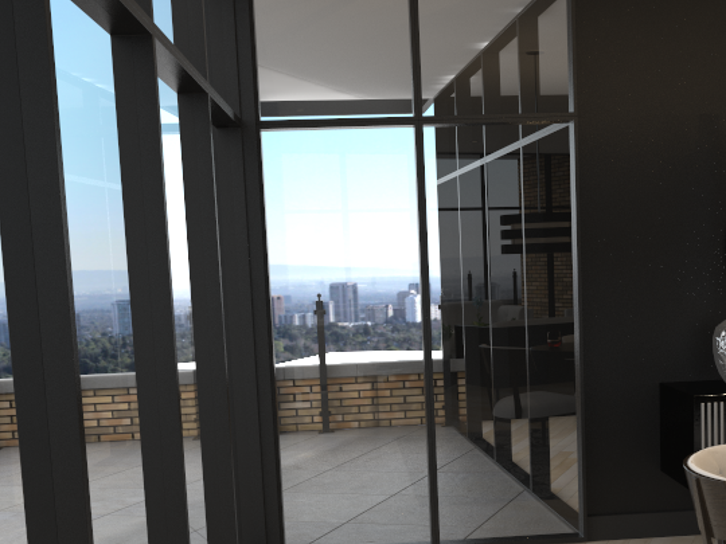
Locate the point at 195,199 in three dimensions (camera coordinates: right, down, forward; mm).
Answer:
(-581, -247, 4274)

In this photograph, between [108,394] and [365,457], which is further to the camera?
[365,457]

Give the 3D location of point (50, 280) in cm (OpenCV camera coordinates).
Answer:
(-55, 2, 218)

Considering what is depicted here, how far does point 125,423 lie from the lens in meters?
2.84

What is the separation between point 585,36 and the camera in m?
5.64

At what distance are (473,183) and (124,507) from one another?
3.21m

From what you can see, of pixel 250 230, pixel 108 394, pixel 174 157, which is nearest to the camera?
pixel 108 394

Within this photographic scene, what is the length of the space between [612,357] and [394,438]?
1121 millimetres

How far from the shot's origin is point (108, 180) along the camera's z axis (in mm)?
2847

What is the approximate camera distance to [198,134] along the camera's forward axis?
4.37 metres

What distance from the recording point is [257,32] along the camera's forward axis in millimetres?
5606

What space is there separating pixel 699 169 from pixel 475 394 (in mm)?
1512

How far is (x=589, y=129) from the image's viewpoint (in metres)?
5.64

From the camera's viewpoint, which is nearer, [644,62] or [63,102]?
[63,102]

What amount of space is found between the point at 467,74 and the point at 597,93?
620 millimetres

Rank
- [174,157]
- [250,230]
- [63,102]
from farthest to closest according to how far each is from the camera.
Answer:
[250,230]
[174,157]
[63,102]

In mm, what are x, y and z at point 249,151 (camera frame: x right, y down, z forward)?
(-504, -534, 5490)

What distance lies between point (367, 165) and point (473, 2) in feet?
2.93

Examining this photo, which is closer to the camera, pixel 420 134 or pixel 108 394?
pixel 108 394

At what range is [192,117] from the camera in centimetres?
434

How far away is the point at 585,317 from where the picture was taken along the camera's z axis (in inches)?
222

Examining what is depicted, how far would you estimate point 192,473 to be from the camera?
380 cm

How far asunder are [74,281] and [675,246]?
381cm
